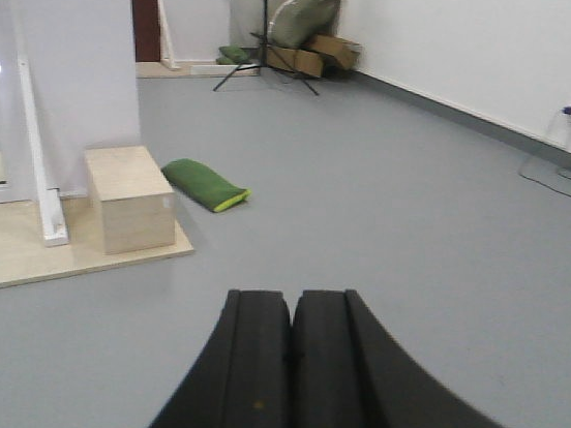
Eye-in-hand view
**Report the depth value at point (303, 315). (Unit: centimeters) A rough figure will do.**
12

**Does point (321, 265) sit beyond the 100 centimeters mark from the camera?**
yes

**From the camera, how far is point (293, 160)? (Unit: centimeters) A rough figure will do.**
274

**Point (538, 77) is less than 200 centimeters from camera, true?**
no

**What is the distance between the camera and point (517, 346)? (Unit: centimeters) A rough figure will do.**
151

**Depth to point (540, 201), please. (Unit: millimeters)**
2461

